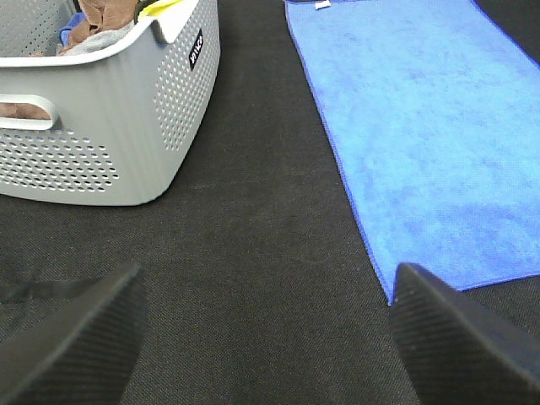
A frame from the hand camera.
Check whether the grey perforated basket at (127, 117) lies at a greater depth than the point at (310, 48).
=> No
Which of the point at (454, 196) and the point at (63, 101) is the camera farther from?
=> The point at (454, 196)
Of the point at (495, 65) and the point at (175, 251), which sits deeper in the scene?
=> The point at (495, 65)
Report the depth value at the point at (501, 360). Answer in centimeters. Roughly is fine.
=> 7 cm
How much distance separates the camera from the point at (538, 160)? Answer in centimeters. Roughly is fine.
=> 49 cm
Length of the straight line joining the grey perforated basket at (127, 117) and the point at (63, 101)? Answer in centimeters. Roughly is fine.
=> 5 cm
